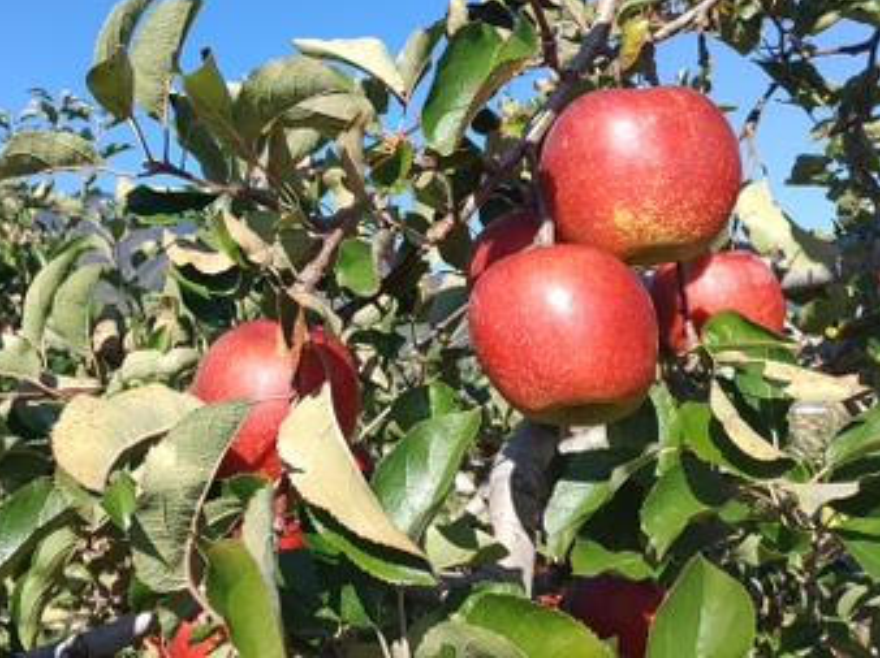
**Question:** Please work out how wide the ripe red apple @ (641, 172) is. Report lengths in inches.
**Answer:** Around 3.5 inches, I'd say.

